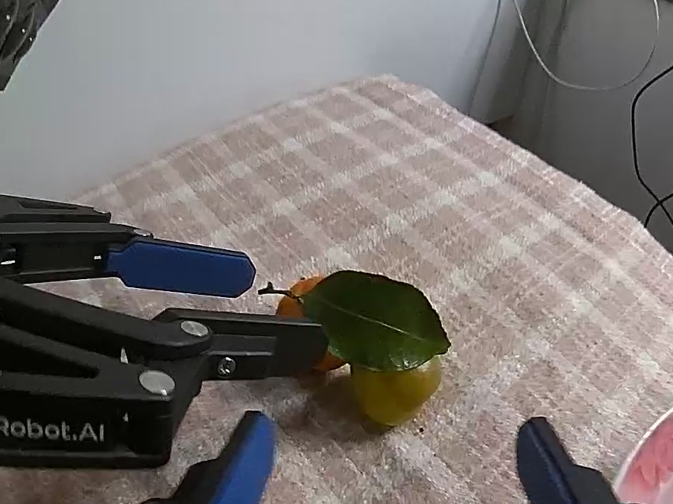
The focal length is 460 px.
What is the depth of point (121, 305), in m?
0.193
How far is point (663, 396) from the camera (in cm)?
18.8
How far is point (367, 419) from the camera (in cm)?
17.4
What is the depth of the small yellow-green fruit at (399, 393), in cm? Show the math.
True span ≈ 3.1 cm
Endpoints: (354, 399), (437, 389)
Apparent span = sqrt((437 - 354)^2 + (399 - 389)^2) = 84 px
Distance = focal length * true span / apparent span = 460 * 3.1 / 84 = 17.0 cm
